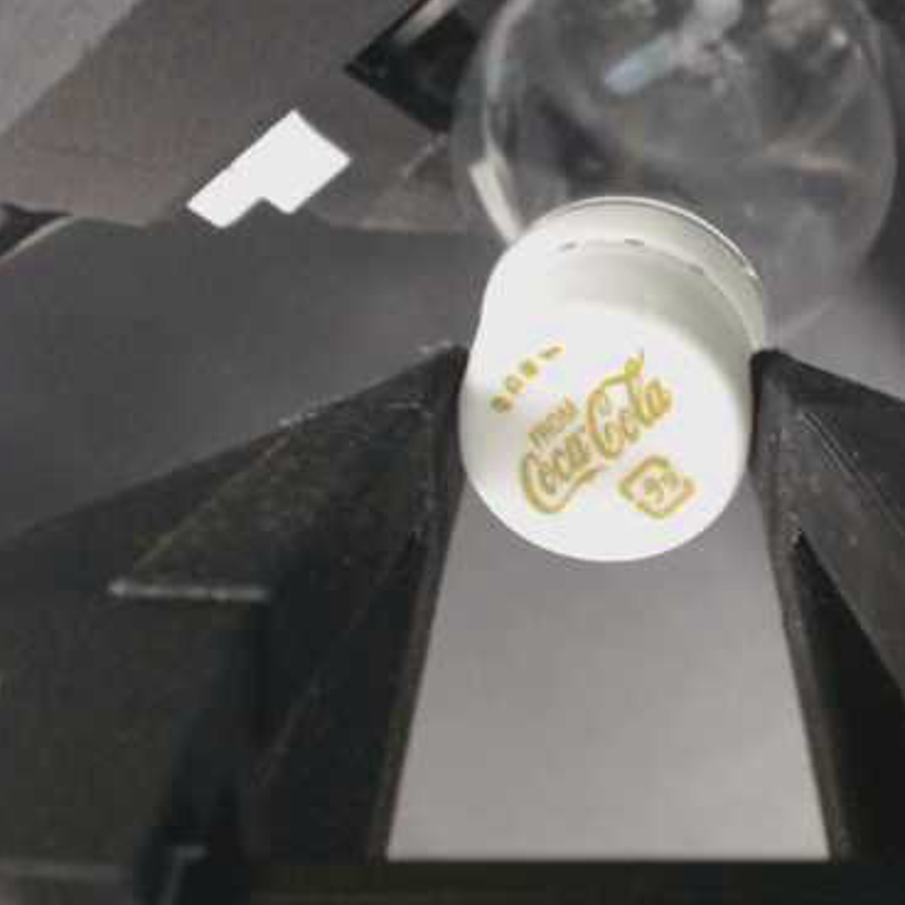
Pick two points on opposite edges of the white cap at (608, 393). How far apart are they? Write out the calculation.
Real span ~ 4.0 cm
Endpoints: (584, 559), (638, 199)
Span in the image = sqrt((638 - 584)**2 + (559 - 199)**2) = 364 px
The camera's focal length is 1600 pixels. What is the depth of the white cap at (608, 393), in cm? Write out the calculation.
Depth = focal length * real span / span in the image = 1600 * 4.0 / 364 = 17.6 cm
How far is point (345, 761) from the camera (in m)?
0.119
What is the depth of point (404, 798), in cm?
45.7
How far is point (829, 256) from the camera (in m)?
0.230
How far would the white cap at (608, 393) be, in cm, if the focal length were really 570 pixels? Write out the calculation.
Depth = focal length * real span / span in the image = 570 * 4.0 / 364 = 6.3 cm
